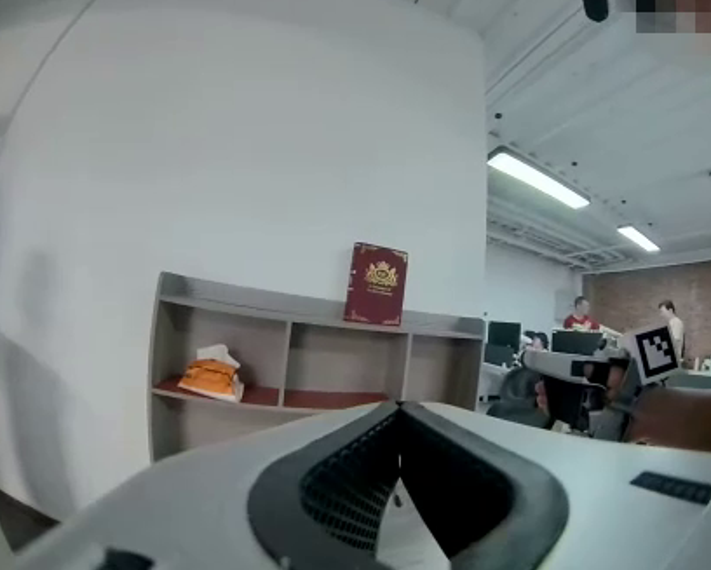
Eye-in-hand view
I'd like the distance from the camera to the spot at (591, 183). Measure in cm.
about 200.4 centimetres

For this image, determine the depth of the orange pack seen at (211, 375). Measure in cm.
about 57.2 centimetres

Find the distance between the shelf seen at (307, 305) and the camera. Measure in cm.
about 74.3 centimetres

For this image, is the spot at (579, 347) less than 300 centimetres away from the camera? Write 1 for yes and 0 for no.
1

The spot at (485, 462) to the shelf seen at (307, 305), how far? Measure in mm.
about 703 millimetres

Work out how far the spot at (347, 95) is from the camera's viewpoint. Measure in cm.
about 82.4 centimetres

